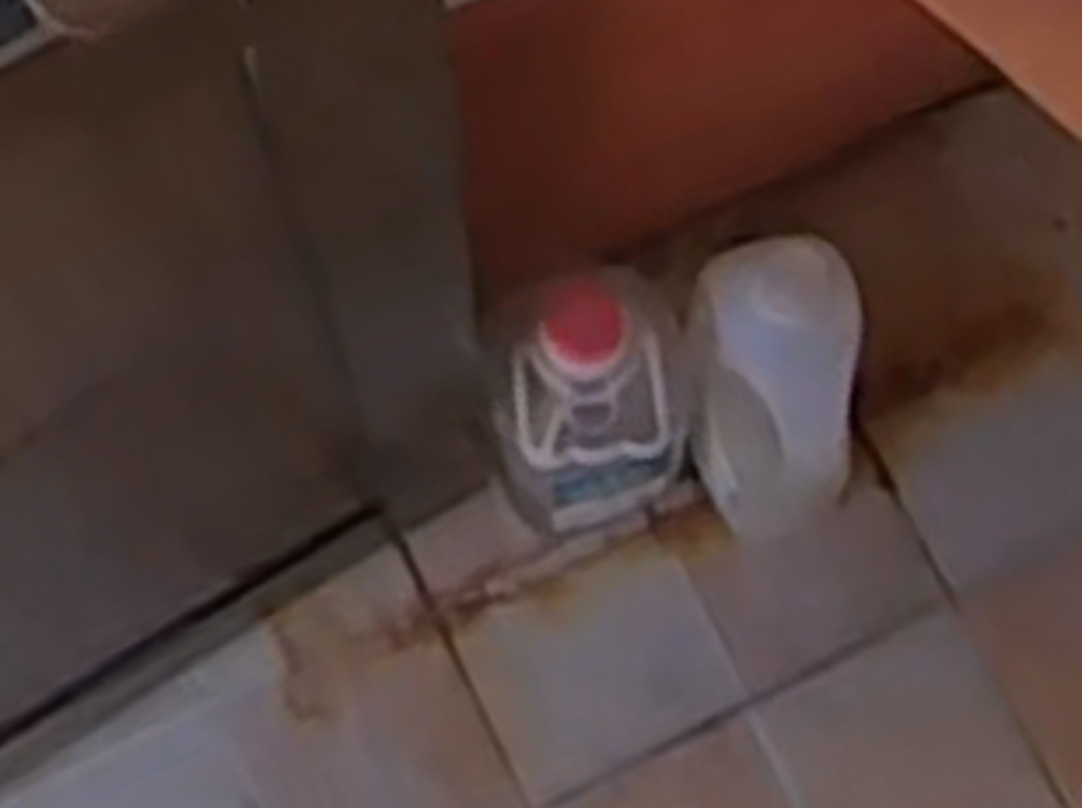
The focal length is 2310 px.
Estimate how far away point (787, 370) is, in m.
1.353
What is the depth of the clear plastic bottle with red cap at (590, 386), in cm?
139.9
